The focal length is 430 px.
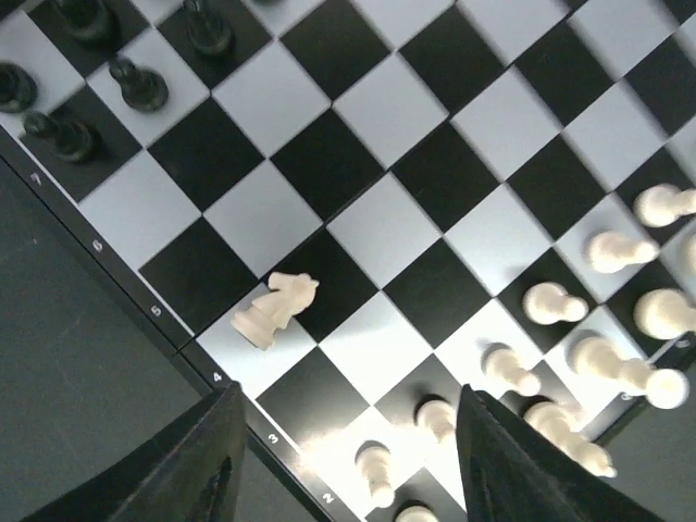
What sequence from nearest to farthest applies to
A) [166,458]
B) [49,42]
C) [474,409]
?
1. [166,458]
2. [474,409]
3. [49,42]

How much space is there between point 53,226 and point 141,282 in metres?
0.037

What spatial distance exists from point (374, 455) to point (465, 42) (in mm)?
160

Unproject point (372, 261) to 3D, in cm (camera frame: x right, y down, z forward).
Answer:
(0.9, -0.1, 16.2)

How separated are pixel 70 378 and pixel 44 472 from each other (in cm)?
3.9

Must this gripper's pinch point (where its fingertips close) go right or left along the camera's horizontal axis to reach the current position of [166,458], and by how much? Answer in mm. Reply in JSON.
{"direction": "left", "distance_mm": 27}

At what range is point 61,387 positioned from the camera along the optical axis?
17.0 centimetres

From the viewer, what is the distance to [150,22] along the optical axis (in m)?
0.154

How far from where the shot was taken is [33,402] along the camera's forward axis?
6.66 inches

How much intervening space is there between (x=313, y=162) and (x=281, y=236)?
3.0cm

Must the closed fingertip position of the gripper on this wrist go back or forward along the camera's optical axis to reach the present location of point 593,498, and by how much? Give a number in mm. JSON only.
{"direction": "back", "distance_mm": 44}

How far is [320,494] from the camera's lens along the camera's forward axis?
16.3 centimetres

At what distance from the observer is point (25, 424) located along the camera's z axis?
0.169 meters

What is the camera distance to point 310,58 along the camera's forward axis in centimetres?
15.8

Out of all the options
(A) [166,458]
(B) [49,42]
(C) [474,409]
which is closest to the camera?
(A) [166,458]

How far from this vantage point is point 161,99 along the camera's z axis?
0.152 metres

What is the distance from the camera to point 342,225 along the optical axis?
16.0cm

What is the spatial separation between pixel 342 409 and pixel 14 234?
0.480ft

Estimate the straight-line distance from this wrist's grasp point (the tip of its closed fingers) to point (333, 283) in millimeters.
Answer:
70

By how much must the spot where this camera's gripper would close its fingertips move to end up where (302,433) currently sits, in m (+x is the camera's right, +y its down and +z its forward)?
(-0.018, 0.031, 0.066)

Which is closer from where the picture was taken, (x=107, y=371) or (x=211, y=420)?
(x=211, y=420)

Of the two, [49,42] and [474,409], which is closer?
[474,409]

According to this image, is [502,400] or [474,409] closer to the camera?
[474,409]

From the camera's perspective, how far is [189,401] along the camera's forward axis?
0.568 feet

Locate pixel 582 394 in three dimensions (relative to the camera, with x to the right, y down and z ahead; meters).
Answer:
(0.093, 0.052, 0.169)

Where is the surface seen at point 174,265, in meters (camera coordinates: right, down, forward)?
(-0.065, 0.001, 0.157)

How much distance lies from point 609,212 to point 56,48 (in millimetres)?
217
